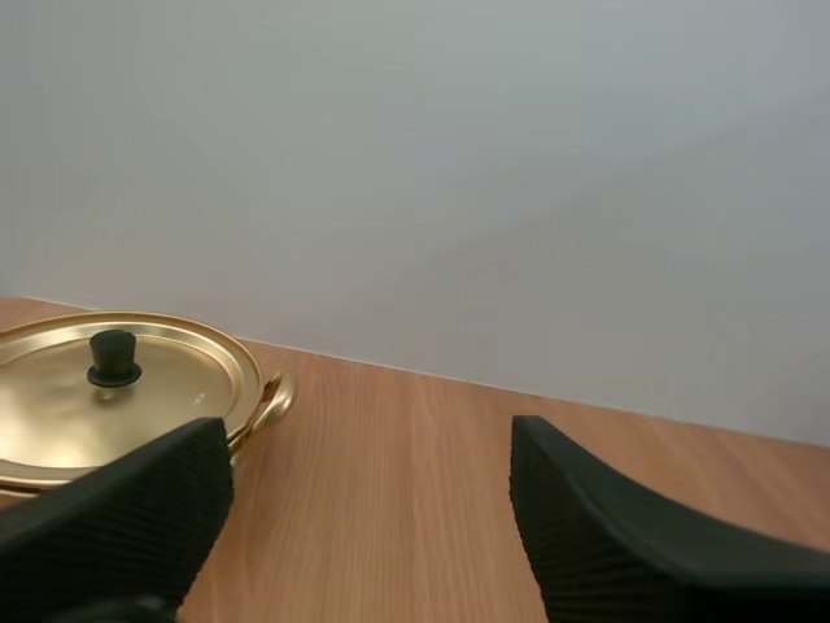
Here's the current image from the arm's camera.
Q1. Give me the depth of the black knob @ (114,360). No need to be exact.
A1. around 0.26m

